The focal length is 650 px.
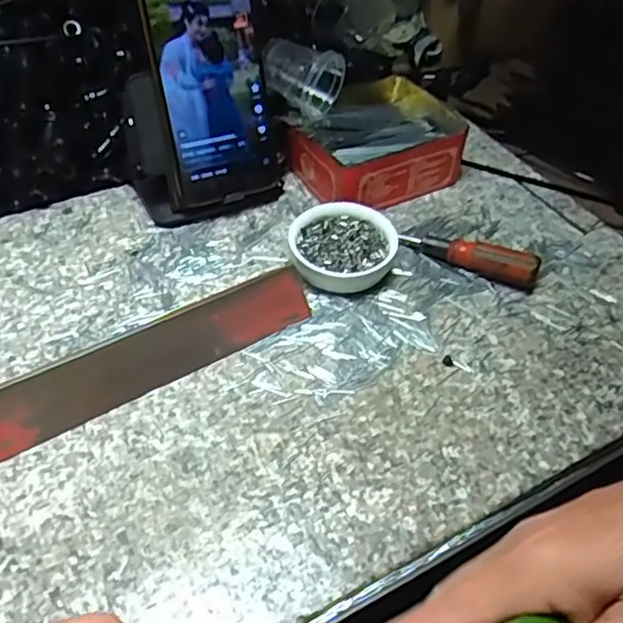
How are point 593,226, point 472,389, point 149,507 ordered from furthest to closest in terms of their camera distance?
point 593,226 → point 472,389 → point 149,507

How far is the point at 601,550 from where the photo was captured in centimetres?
21.5

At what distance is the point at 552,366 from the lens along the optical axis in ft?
1.332

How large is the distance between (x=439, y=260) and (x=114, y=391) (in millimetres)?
240

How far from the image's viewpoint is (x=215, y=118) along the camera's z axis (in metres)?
0.458

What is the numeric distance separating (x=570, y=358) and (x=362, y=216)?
16.8 centimetres

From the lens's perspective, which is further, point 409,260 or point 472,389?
point 409,260

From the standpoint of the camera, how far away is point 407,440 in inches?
14.29

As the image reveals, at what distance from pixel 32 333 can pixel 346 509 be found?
22.3cm

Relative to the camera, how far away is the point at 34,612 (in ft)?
0.959

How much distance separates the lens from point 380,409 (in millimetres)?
378

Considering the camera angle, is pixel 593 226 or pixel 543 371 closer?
pixel 543 371

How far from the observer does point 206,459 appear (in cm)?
34.9

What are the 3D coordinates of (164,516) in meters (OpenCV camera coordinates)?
(-0.074, 0.103, 0.327)

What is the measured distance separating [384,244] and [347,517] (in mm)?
192

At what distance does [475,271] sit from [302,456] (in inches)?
7.53

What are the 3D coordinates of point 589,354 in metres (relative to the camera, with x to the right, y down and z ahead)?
(0.177, 0.027, 0.414)

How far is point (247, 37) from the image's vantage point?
0.449 m

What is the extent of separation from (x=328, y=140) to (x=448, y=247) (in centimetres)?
12.6

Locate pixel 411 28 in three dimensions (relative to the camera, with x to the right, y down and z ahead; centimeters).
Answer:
(11.3, -32.0, 73.6)

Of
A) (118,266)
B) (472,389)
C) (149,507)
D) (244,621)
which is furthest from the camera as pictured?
(118,266)

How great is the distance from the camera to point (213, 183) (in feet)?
1.545

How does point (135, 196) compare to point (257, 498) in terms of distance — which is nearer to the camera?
point (257, 498)
